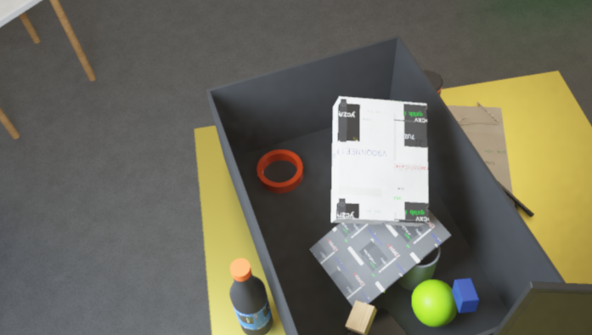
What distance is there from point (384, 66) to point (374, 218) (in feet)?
1.339

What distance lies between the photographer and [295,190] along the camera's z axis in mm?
1196

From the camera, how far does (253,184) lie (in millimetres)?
1209

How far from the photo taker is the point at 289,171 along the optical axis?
48.22 inches

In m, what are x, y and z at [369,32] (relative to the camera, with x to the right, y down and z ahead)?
(0.316, -0.582, 2.459)

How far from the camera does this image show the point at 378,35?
244.7 centimetres

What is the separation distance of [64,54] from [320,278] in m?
1.877

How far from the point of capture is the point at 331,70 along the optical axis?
3.758 ft

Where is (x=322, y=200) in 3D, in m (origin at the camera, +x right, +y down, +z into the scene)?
(0.055, 0.068, 1.178)

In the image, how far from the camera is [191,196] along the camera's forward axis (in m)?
2.015

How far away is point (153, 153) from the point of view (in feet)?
7.008

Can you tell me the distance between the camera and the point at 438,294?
0.960 metres

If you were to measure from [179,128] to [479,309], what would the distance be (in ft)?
4.823

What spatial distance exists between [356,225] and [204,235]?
1.072 feet

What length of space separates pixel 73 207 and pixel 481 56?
1697 millimetres

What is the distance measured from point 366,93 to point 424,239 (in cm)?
40.0

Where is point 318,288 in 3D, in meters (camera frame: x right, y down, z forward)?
(0.043, 0.229, 1.065)

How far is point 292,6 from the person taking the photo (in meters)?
2.583
